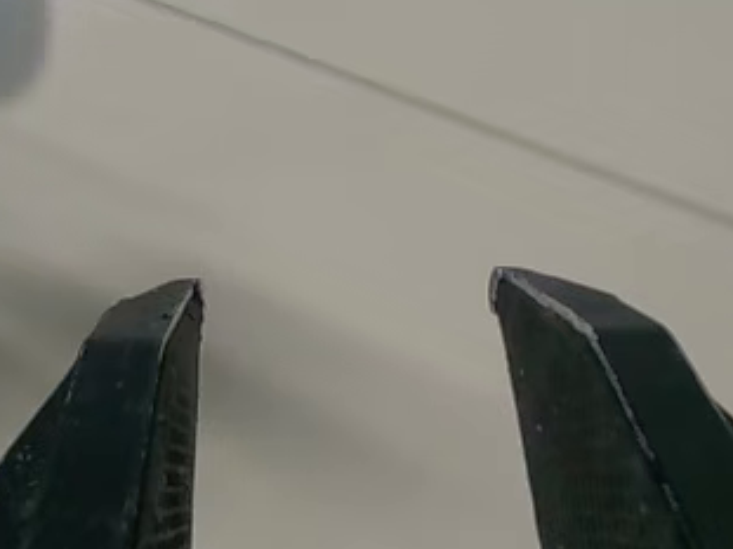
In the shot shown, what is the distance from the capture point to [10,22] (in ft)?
0.419

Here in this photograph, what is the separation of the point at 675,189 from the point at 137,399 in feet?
0.859

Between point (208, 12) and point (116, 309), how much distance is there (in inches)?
13.31

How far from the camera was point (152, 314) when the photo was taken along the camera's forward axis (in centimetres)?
8.5

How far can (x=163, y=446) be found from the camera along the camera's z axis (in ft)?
0.237

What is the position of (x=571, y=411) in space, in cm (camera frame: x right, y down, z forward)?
(1.7, 1.2, 8.2)

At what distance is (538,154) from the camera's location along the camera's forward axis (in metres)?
0.318

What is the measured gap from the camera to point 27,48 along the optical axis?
13.3 cm

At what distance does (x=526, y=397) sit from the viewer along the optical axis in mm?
96

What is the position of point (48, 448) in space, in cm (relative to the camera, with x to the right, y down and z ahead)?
(-2.3, 1.3, 6.7)

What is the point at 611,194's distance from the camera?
30.2cm

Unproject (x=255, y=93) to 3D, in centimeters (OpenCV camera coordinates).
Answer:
(-4.3, -7.1, 35.3)

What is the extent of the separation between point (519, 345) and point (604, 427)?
0.078ft

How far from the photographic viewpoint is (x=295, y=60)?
1.214 ft

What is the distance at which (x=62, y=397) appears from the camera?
0.071 meters
